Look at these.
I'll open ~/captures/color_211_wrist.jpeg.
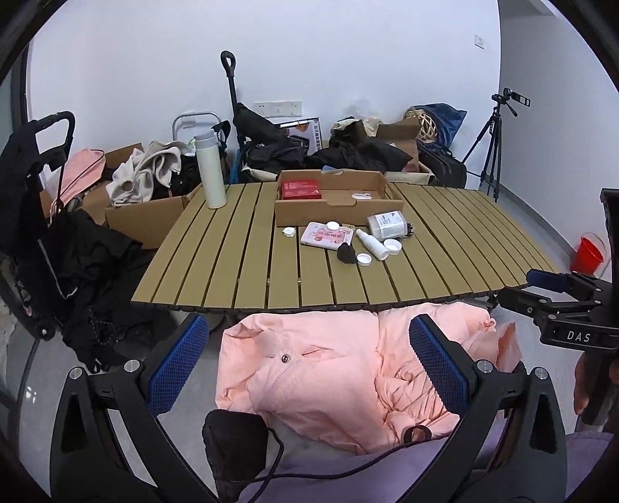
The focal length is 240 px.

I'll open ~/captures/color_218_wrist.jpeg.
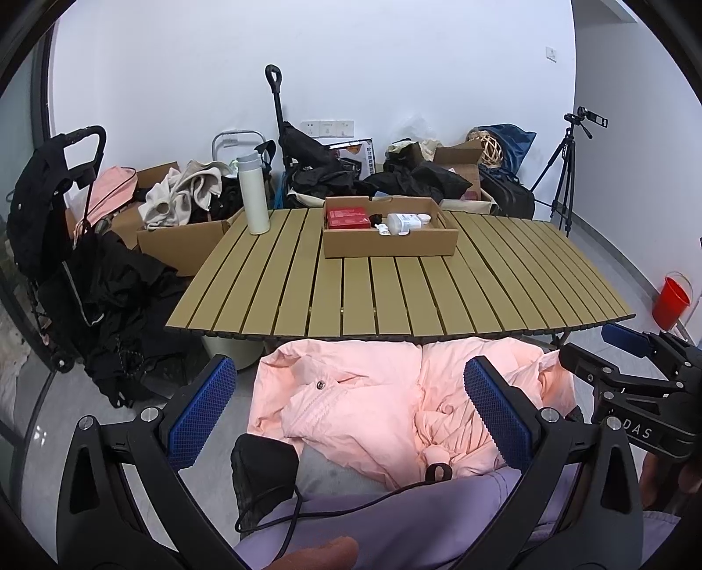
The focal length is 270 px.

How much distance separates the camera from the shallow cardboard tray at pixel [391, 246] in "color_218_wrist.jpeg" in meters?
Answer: approximately 0.588m
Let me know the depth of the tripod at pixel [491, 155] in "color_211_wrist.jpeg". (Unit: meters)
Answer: approximately 1.033m
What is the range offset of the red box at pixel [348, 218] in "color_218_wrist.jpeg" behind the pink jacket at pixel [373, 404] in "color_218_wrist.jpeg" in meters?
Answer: approximately 0.388m
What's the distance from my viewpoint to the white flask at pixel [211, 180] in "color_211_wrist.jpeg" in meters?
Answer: approximately 0.596m
